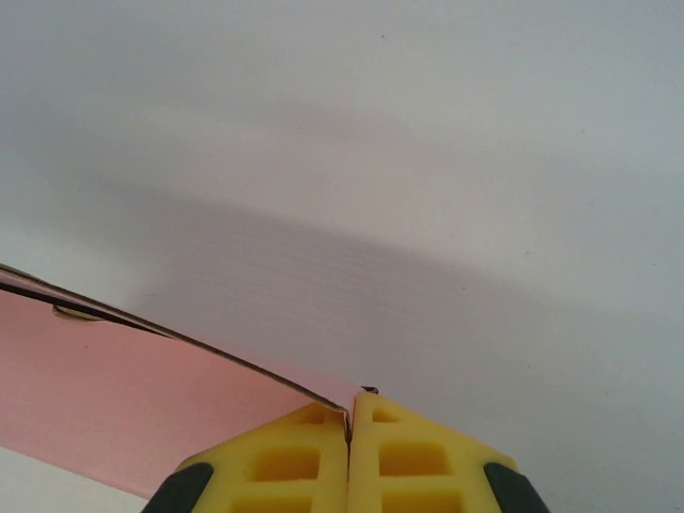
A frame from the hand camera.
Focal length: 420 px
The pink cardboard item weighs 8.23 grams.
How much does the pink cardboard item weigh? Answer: The pink cardboard item weighs 8.23 grams.
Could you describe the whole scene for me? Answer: Two yellow gripper fingers with rectangular hollows meet at the bottom of the view, with dark pieces at their outer sides. A pink cardboard item with a thin exposed edge reaches from the left to the fingertips. The rest of the view is a plain pale surface with soft shadows and a few tiny specks.
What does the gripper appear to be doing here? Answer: Gripping the edge of some pink cardboard
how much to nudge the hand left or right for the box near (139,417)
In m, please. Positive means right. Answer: -0.060
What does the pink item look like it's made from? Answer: Thin cardboard
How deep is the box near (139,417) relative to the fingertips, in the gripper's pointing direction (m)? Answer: 0.018
